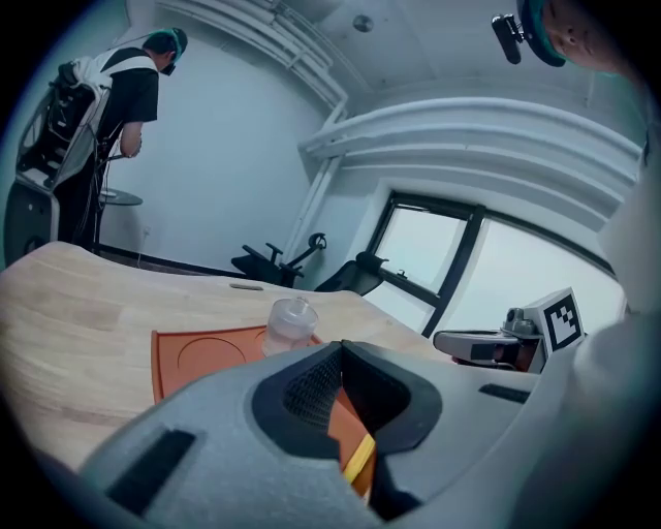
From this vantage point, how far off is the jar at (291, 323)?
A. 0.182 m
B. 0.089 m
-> A. 0.182 m
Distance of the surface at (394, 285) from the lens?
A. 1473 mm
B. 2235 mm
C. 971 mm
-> A. 1473 mm
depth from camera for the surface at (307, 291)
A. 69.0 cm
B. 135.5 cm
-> A. 69.0 cm
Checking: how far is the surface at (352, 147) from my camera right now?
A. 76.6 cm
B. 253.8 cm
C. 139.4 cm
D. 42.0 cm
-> C. 139.4 cm
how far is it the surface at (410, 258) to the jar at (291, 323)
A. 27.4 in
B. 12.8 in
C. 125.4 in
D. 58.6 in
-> D. 58.6 in
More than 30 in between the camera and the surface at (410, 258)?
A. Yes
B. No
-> A. Yes
